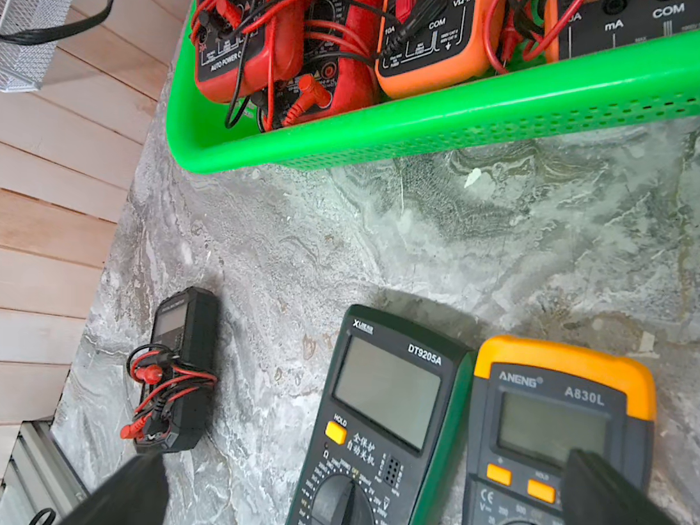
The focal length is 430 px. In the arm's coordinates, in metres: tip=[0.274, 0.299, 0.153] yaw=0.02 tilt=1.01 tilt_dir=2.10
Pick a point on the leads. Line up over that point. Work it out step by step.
Leads: pixel (339, 29)
Where the gripper would land: (536, 450)
Gap right in the image: about -0.080 m
Gap up in the image: about 0.226 m
Image right, in the arm's axes = (cos(yaw), sin(yaw)) = (cos(0.02), sin(0.02)) = (1.000, 0.020)
Image up, in the arm's axes = (-sin(yaw), cos(yaw)) = (-0.020, 1.000)
Move = gap right * image right + gap up * image up = -0.080 * (1.000, 0.020) + 0.226 * (-0.020, 1.000) = (-0.085, 0.224) m
New position = tip + move = (0.274, 0.299) + (-0.085, 0.224) = (0.189, 0.523) m
Distance to move = sqrt((-0.085)^2 + 0.224^2) = 0.240 m
Already lined up (within 0.02 m)? 0.240 >= 0.02, so no
